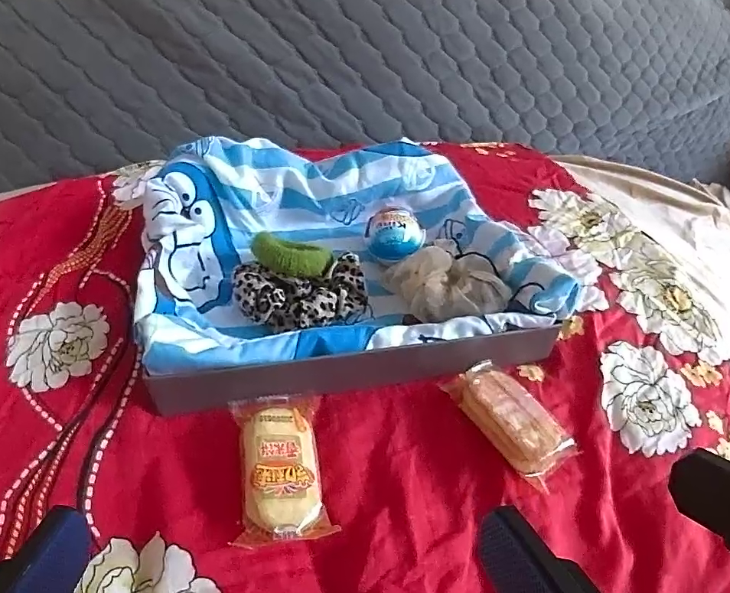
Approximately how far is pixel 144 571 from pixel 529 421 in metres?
0.241

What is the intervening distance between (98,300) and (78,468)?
15.7cm

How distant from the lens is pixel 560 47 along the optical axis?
73.5cm

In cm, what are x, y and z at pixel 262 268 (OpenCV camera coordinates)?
(-7.6, -2.1, 35.0)

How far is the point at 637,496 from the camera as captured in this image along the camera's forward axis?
0.261 m

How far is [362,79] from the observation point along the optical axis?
66.2cm

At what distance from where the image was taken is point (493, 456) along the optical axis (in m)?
0.278

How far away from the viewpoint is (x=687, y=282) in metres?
0.440

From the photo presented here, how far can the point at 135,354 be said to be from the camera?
30.9 cm

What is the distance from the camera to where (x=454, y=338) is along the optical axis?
31.6cm

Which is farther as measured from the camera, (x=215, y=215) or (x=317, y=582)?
(x=215, y=215)

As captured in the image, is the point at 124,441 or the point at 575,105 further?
the point at 575,105

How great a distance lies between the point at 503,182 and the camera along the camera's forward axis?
1.866ft

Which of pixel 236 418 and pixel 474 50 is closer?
pixel 236 418

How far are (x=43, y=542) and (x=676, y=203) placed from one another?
0.957 m

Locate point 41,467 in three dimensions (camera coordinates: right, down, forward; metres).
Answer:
(-0.193, 0.098, 0.222)

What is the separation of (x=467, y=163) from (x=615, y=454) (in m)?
0.416

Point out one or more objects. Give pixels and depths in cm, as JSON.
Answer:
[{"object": "tray", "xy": [350, 374], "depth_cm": 30.4}, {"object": "leopard scrunchie", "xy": [296, 298], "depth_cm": 35.1}, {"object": "blue striped cloth", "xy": [219, 231], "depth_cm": 41.9}, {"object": "beige scrunchie", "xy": [441, 285], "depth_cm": 34.2}, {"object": "blue egg", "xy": [393, 233], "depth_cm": 39.0}]
